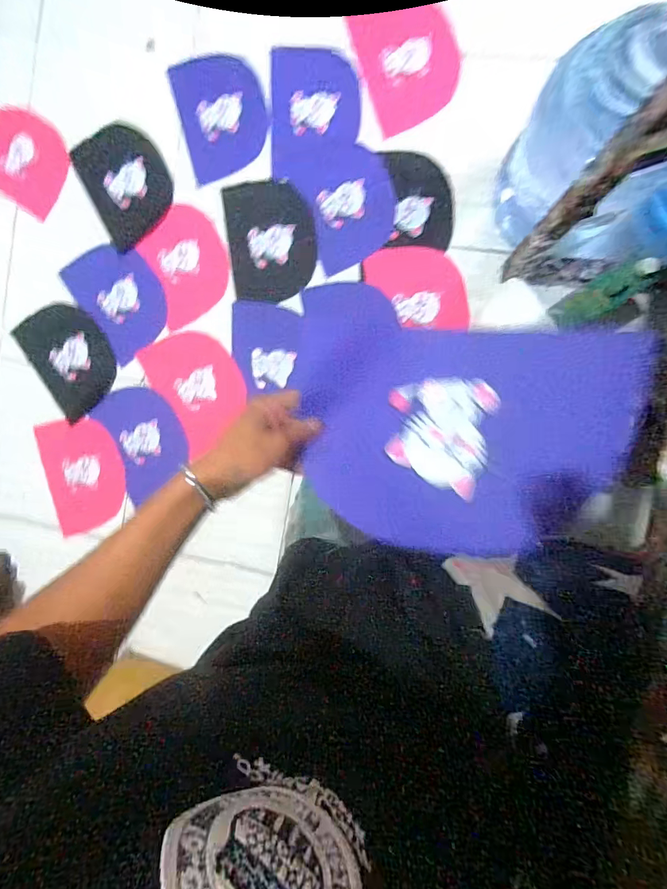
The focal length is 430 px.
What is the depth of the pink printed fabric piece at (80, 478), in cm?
108.6
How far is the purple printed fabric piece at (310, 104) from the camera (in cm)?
96.9
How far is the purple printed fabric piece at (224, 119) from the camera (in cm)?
100.2
